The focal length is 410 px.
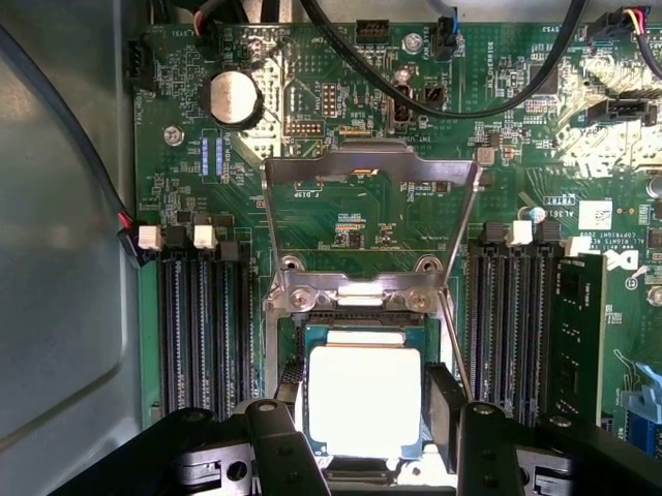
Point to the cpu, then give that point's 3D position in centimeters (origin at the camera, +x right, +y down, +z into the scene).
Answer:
[364, 400], at (1.2, 5.0, 13.8)

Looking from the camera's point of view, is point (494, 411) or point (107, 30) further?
point (107, 30)

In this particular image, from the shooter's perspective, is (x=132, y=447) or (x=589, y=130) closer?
(x=132, y=447)

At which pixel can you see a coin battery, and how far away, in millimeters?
(231, 97), 157 millimeters

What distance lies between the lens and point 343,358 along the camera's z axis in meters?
0.140

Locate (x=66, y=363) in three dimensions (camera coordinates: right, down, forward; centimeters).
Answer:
(-8.3, 3.5, 12.7)

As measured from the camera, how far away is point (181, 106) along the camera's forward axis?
0.162 meters

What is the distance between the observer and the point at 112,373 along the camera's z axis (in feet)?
0.500

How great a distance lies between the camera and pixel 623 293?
16.4 cm

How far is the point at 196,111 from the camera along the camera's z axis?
16.2 centimetres

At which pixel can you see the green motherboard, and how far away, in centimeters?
(351, 207), 16.4 centimeters

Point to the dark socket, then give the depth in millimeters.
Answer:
(357, 317), 161 millimeters

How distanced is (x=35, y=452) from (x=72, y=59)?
0.119 metres

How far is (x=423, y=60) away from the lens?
0.159 meters

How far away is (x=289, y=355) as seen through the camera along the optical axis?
0.546 ft

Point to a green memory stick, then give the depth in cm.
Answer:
[579, 342], 14.3 cm

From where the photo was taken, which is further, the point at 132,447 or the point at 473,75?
the point at 473,75

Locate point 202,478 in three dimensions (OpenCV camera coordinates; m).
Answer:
(-0.028, 0.050, 0.089)

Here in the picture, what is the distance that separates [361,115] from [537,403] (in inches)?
5.38

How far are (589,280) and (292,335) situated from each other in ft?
0.362

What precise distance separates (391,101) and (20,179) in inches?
4.92

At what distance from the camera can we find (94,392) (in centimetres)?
14.2
